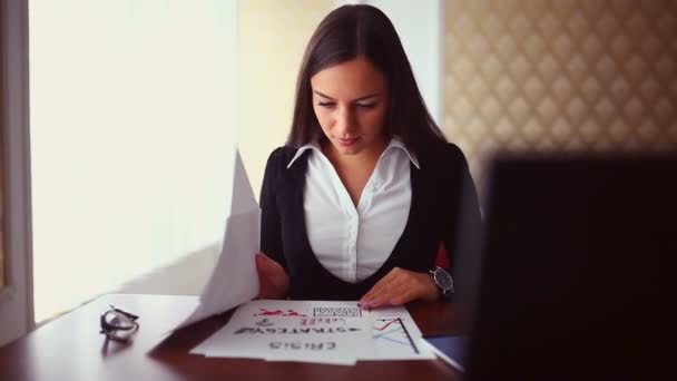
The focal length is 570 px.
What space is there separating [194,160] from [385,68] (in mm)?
1922

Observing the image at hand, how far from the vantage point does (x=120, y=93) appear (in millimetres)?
2393

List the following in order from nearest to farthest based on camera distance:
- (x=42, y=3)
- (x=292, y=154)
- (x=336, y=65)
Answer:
1. (x=336, y=65)
2. (x=292, y=154)
3. (x=42, y=3)

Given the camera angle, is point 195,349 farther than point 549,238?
Yes

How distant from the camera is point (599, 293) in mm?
374

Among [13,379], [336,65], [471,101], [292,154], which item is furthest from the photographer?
[471,101]

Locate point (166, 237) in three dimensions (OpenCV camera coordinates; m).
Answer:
(-0.87, 0.24, 2.87)

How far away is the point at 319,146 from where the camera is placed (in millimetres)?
1518

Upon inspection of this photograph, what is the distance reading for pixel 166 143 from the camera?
2.78m

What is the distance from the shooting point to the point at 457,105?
12.3 feet

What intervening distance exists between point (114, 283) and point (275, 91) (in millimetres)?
1770

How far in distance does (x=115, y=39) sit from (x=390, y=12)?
1.85 meters

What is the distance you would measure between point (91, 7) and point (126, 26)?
23 centimetres

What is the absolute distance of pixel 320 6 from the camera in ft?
12.0

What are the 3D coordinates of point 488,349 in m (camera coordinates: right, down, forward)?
(0.10, 0.10, 0.37)

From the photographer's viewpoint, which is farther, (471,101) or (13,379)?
(471,101)

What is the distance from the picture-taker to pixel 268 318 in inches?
36.0

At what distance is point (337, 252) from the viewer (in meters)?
1.45

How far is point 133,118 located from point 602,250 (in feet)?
7.89

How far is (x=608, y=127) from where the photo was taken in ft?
12.6

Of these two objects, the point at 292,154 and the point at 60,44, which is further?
the point at 60,44

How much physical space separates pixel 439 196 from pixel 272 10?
2594 mm

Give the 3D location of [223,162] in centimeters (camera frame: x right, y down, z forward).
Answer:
(-68, -17, 335)
